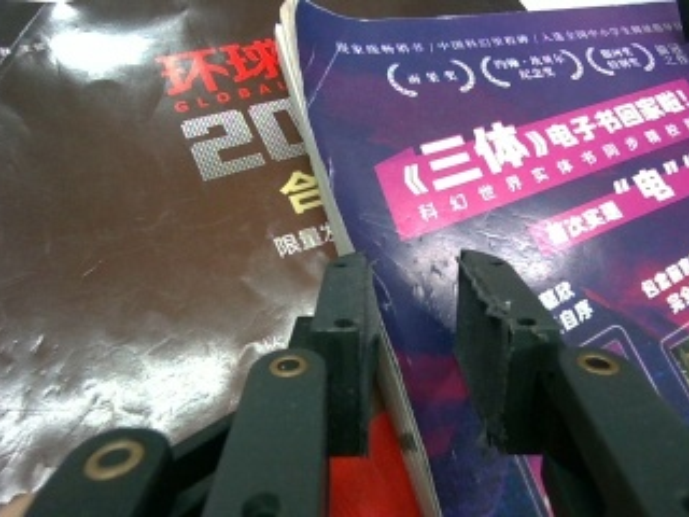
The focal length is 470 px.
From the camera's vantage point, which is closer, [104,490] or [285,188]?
[104,490]

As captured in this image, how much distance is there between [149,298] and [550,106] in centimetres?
13.3

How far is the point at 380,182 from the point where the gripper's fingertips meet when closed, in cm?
2.8

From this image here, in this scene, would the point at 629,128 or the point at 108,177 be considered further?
the point at 629,128

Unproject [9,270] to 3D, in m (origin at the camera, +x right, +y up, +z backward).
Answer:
(-0.077, -0.003, -0.112)

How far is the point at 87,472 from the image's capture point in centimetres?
5.5

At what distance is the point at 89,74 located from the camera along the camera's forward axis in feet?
0.466

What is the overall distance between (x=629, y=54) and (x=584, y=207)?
8.5 cm

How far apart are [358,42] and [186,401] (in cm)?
11.3

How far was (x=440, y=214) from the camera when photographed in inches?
4.52

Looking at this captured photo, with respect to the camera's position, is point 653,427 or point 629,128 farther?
point 629,128

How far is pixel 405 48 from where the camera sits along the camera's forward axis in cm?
14.9

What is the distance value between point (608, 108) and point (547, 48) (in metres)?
0.031

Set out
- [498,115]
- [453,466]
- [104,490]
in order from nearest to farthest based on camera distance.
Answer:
[104,490] < [453,466] < [498,115]

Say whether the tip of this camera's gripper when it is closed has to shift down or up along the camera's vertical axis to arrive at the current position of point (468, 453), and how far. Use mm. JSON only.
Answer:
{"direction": "down", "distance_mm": 30}

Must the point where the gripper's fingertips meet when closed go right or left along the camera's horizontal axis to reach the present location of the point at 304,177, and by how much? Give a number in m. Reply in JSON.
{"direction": "left", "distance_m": 0.029}

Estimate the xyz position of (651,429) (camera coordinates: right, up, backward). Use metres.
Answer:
(0.037, -0.020, -0.053)

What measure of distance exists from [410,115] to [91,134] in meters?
0.089

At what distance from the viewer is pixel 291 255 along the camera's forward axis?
0.410ft

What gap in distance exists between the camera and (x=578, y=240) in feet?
0.389

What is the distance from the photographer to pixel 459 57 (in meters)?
0.153

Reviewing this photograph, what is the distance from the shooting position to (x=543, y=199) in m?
0.125

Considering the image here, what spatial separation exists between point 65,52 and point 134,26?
0.073ft

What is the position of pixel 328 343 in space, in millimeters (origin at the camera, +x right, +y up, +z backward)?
(-2, -13, -72)

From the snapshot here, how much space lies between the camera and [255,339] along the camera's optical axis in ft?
0.372

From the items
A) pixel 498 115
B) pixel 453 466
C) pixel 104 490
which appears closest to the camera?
pixel 104 490

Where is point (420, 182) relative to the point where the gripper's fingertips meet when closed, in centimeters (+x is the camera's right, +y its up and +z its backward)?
(0.2, 2.7, -0.7)
